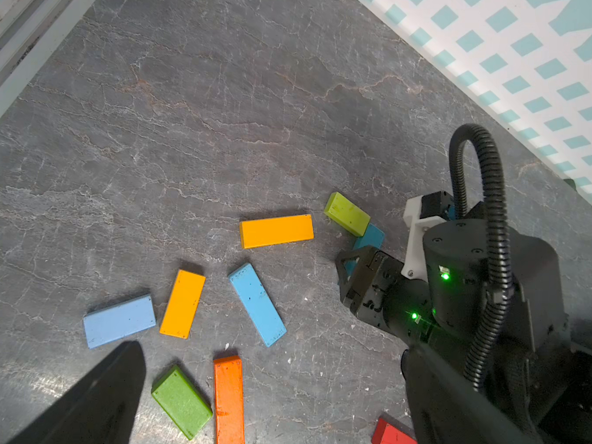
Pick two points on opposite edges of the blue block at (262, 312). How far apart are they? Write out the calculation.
Physical size ≈ 8.8 cm
Edges: (238, 268), (277, 339)
Size in pixels = √((277 − 238)² + (339 − 268)²) = 81 px
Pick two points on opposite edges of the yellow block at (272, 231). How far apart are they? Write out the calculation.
Physical size ≈ 9.0 cm
Edges: (241, 235), (312, 226)
Size in pixels = √((312 − 241)² + (235 − 226)²) = 72 px
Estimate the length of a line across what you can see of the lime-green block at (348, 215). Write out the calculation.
Physical size ≈ 6.3 cm
Edges: (328, 200), (365, 228)
Size in pixels = √((365 − 328)² + (228 − 200)²) = 46 px
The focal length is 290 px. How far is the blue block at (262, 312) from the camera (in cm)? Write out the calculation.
Distance = focal length × physical size / size in pixels = 290 × 8.8 / 81 = 31.5 cm
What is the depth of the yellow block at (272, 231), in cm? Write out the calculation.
Distance = focal length × physical size / size in pixels = 290 × 9.0 / 72 = 36.2 cm
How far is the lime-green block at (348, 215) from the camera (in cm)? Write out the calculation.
Distance = focal length × physical size / size in pixels = 290 × 6.3 / 46 = 39.7 cm
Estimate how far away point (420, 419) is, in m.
0.09
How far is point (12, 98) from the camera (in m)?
0.29
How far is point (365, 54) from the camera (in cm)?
45.5
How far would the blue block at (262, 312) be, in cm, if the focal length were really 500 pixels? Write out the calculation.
Distance = focal length × physical size / size in pixels = 500 × 8.8 / 81 = 54.3 cm
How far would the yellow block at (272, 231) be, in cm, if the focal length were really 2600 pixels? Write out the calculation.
Distance = focal length × physical size / size in pixels = 2600 × 9.0 / 72 = 325.0 cm
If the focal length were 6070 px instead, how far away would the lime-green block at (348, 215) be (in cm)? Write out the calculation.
Distance = focal length × physical size / size in pixels = 6070 × 6.3 / 46 = 831.3 cm
